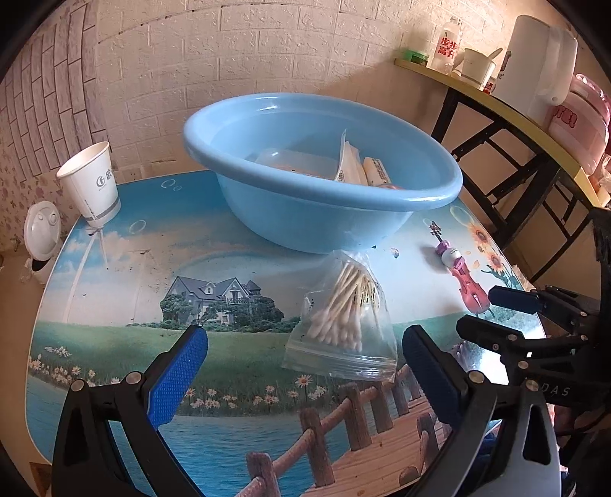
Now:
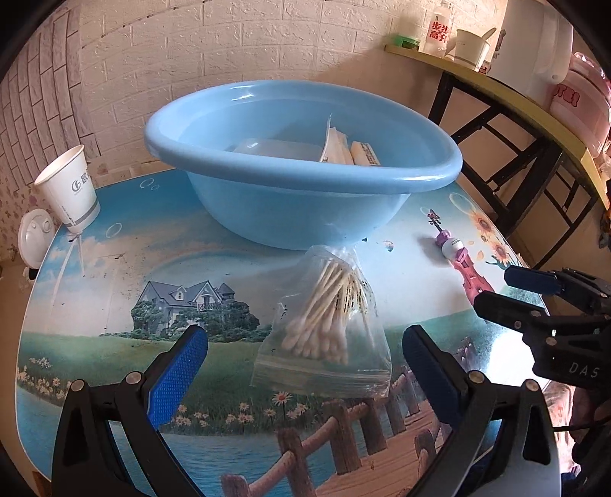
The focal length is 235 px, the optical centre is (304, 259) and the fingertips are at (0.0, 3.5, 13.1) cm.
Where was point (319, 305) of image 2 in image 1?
[339, 300]
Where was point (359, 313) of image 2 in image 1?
[371, 309]
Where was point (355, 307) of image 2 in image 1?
[369, 302]
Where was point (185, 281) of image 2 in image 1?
[214, 277]
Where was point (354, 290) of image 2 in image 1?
[369, 288]
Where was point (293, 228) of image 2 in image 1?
[317, 234]
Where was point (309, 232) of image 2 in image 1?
[328, 238]
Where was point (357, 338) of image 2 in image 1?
[369, 329]
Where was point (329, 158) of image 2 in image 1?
[344, 173]
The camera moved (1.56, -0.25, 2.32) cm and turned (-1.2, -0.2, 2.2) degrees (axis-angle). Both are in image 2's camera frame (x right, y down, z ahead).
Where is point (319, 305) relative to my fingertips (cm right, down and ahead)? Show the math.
In image 1: (339, 300)
Lens distortion: small
With the camera's turn undone = (339, 300) rotated by (1.2, 0.2, -2.2) degrees = (341, 294)
Shift in x = 341 - 319 = 22 px
Pixels from centre = 341 - 304 = 37 px
Depth = (focal length * move right - pixels from centre * move ahead) / shift = (235 * 1.56 - 37 * 2.32) / 22 = (366.6 - 85.84) / 22 = 280.76 / 22 = 12.8 cm
Right of the camera = (x - centre x) * depth / focal length = (319 - 304) * 12.8 / 235 = 0.8 cm
Down from the camera = (y - centre y) * depth / focal length = (305 - 259) * 12.8 / 235 = 2.5 cm
From the fingertips = (right, down, depth) - fingertips = (0.8, 2.5, 12.8) - (0.0, 3.5, 13.1) = (0.8, -1.0, -0.3) cm
Between the fingers? yes
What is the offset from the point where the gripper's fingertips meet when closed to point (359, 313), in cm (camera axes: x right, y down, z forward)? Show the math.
In image 1: (371, 309)
Lens distortion: too large to triangulate
Depth: about 12.6 cm
Right of the camera: about 3.1 cm
Down from the camera: about 3.0 cm
From the fingertips = (right, down, depth) - fingertips = (3.1, 3.0, 12.6) - (0.0, 3.5, 13.1) = (3.1, -0.5, -0.5) cm
Between the fingers? maybe
